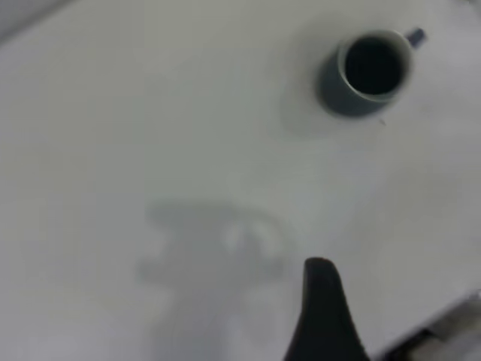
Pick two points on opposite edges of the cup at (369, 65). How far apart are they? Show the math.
Real size: about 11.5 cm
Edge pixels: (342, 114), (390, 30)
Apparent size = sqrt((390 - 342)^2 + (114 - 30)^2) = 97 px
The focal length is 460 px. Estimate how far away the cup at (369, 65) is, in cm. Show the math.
Depth = focal length * real size / apparent size = 460 * 11.5 / 97 = 54.5 cm
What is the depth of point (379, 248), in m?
0.572
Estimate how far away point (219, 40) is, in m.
0.583
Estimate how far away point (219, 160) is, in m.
0.573
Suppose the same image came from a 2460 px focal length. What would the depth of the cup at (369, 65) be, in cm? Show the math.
Depth = focal length * real size / apparent size = 2460 * 11.5 / 97 = 291.6 cm
